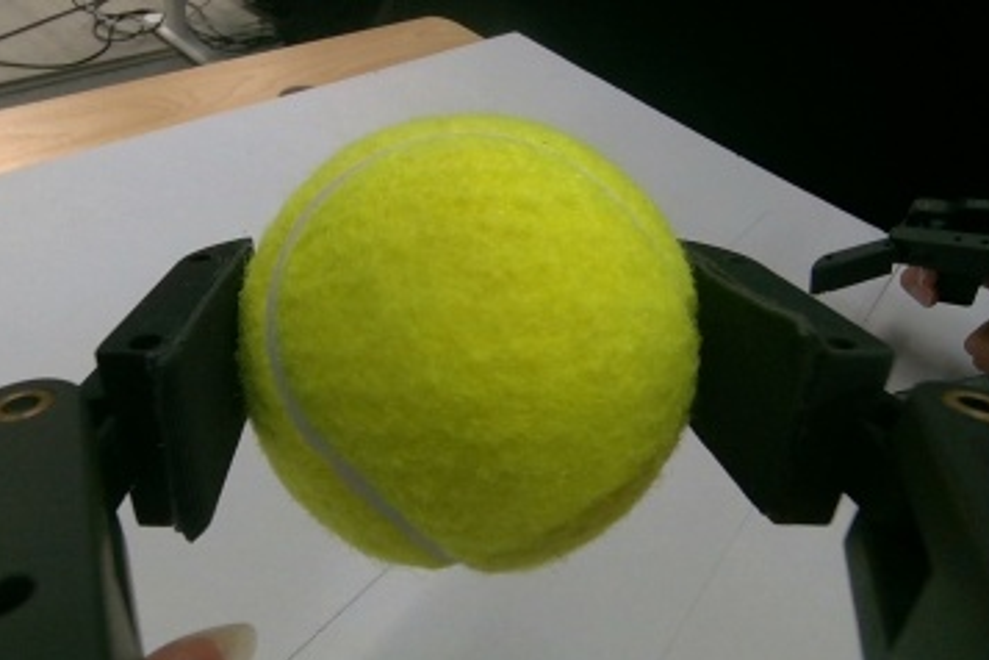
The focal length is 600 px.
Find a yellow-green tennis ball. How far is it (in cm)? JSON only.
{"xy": [472, 339], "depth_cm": 7.6}
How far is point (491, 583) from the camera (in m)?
0.228
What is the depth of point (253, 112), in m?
0.424
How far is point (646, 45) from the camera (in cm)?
110.9
